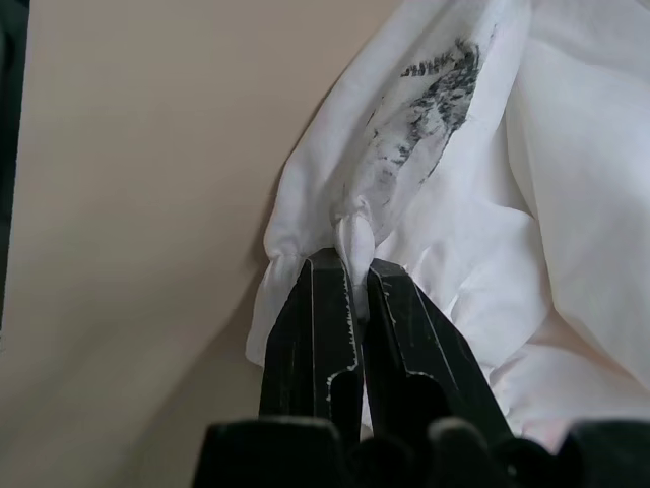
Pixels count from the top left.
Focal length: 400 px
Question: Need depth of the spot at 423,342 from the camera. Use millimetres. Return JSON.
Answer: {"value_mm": 65}

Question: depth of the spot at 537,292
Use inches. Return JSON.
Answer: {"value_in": 4.9}

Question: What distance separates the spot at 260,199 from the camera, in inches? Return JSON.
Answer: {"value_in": 4.4}

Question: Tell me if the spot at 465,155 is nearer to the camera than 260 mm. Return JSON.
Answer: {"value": true}

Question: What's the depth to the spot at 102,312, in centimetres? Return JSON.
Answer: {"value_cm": 9.8}

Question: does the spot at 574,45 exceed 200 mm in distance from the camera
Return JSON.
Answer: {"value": false}

